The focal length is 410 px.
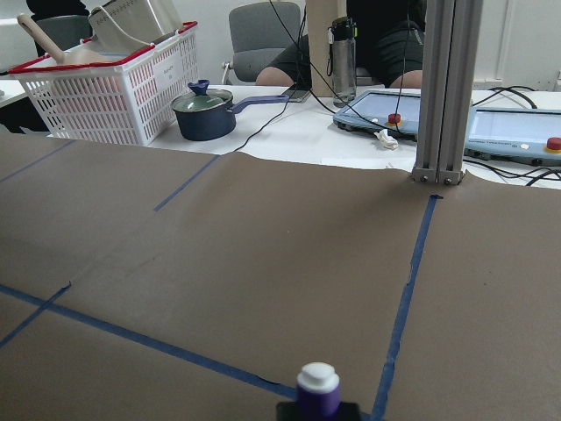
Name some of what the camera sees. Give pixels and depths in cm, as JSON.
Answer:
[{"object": "slim purple pen", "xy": [317, 397], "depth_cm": 13.2}]

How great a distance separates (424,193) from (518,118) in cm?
49.2

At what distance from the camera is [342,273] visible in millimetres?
480

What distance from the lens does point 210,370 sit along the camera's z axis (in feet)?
1.287

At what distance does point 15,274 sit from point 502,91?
1.191m

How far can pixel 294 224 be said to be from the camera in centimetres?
57.3

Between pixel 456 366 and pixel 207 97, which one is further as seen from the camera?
pixel 207 97

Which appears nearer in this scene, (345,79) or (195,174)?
(195,174)

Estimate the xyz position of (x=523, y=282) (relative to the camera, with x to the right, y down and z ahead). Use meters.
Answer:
(0.259, 0.079, 0.433)

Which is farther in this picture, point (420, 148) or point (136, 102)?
point (136, 102)

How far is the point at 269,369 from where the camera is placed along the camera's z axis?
385 millimetres

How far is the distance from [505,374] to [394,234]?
0.694 ft

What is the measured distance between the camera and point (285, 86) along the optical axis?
1.401 m

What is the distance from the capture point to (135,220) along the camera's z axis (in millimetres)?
633

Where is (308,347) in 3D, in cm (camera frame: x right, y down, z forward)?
(2.6, 13.7, 40.0)

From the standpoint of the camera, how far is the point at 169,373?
1.299ft

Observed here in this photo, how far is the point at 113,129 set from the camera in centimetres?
105.6

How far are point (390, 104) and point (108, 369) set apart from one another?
922 mm
